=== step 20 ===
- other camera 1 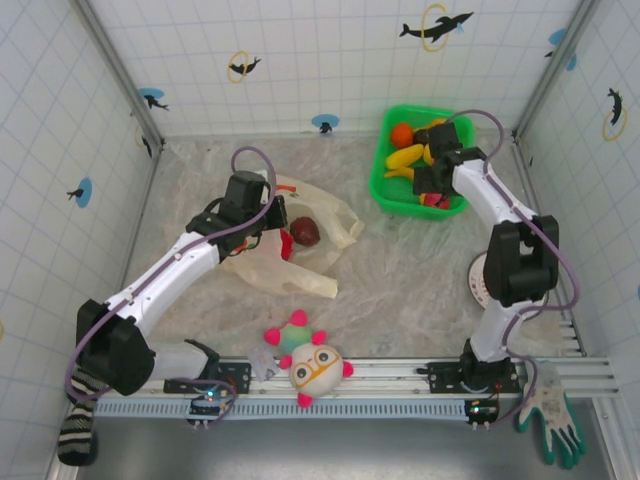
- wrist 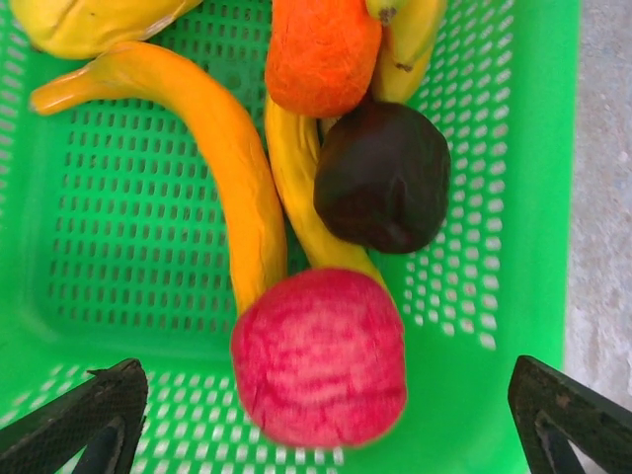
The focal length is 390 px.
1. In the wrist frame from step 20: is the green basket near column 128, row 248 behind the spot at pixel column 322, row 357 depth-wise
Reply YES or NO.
YES
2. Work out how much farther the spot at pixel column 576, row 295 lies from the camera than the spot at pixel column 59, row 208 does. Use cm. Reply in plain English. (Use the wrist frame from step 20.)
About 3.3 cm further away.
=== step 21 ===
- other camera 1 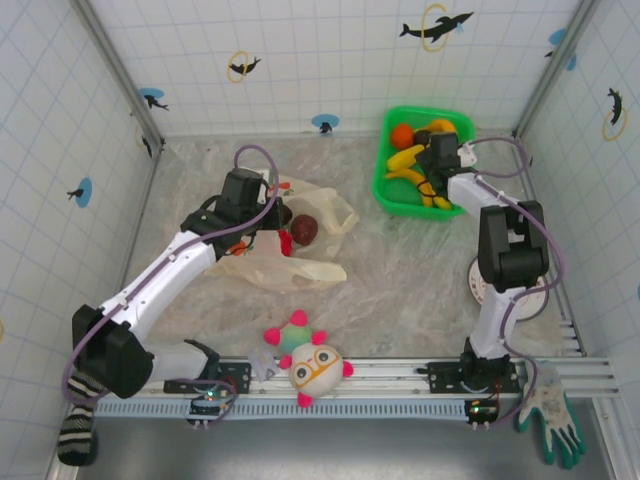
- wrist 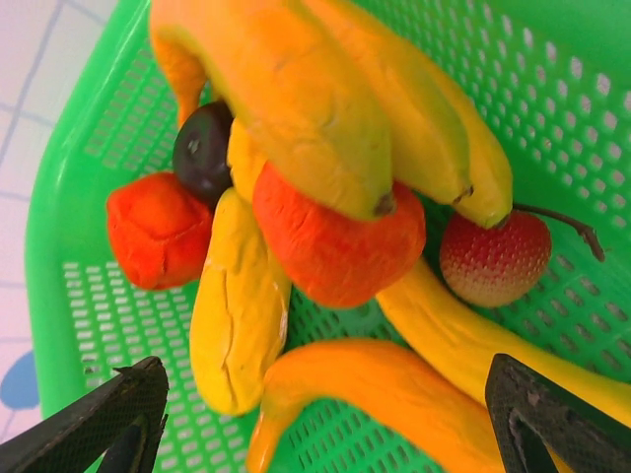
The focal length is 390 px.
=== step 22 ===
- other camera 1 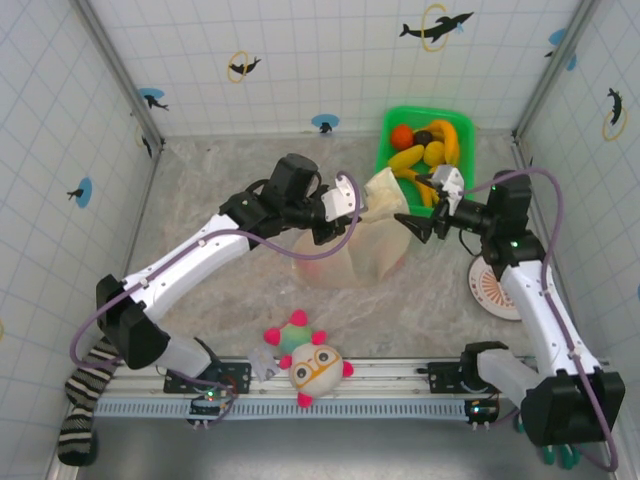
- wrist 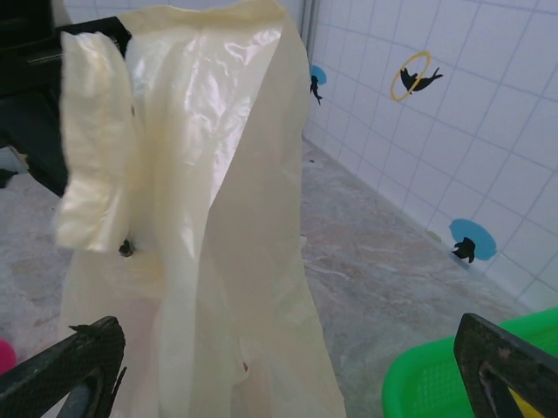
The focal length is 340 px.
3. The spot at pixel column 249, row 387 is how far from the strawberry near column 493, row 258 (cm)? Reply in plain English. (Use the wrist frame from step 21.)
I'd say 13.8 cm.
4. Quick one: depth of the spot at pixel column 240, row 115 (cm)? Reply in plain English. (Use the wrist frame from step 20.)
Roughly 18.4 cm from the viewpoint.
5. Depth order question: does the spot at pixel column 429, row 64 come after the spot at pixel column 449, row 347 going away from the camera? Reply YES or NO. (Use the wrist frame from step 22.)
YES
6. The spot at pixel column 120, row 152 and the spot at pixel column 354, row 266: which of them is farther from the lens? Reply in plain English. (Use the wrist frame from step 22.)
The spot at pixel column 354, row 266 is deeper.
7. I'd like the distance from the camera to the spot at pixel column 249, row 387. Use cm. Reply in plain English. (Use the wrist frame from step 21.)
The depth is 20.1 cm.
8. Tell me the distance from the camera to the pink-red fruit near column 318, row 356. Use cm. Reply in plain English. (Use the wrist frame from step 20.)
It's about 12.5 cm away.
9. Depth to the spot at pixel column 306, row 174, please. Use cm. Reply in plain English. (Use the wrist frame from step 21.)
Its depth is about 9.9 cm.
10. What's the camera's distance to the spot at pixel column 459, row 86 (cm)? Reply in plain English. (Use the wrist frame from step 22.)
Roughly 55.7 cm.
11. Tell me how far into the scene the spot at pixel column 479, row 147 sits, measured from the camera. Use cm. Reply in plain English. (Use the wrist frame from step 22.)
Close to 55.1 cm.
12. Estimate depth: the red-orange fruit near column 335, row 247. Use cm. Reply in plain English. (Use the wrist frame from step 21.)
Depth: 11.2 cm.
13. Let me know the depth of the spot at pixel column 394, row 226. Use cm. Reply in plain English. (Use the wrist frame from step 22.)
Somewhere near 64.7 cm.
